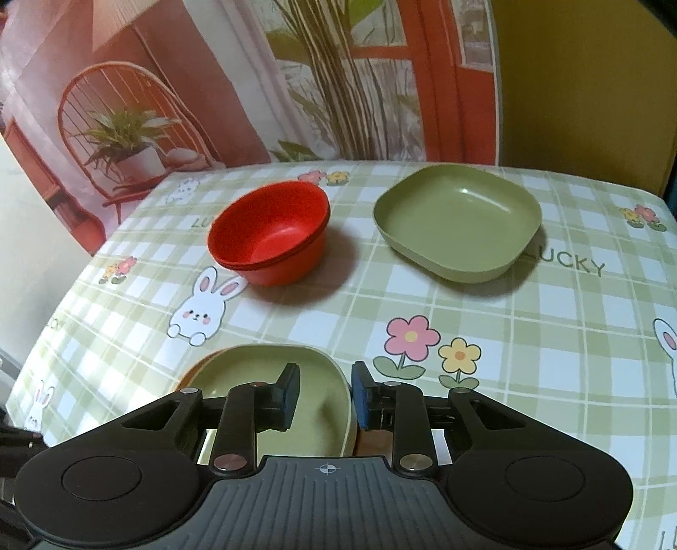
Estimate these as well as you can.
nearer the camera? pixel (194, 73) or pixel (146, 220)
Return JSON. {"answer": "pixel (194, 73)"}
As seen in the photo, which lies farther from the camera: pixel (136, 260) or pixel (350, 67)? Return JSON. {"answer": "pixel (136, 260)"}
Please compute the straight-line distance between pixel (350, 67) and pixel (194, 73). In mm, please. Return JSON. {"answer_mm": 257}
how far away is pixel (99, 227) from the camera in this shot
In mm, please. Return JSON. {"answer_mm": 810}
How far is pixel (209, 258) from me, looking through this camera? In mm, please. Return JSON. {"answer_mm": 360}
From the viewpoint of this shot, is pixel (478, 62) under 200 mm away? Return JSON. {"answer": false}
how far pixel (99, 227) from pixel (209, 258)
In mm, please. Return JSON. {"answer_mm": 754}
